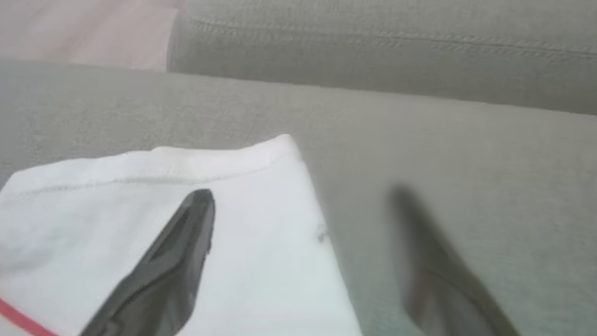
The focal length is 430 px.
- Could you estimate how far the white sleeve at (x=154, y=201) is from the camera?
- 17.8 cm
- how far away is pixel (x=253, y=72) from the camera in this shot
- 38.8 cm
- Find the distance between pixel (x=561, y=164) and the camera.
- 19.3 cm
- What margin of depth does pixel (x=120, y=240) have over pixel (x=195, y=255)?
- 7.5 cm
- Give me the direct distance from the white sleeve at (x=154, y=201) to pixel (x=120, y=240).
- 2.1 cm
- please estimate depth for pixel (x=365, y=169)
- 19.3 cm
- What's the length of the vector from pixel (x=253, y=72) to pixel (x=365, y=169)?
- 22.5 cm
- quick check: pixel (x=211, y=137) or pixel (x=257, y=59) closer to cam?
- pixel (x=211, y=137)
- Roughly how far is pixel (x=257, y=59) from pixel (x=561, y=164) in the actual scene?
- 26.3 cm
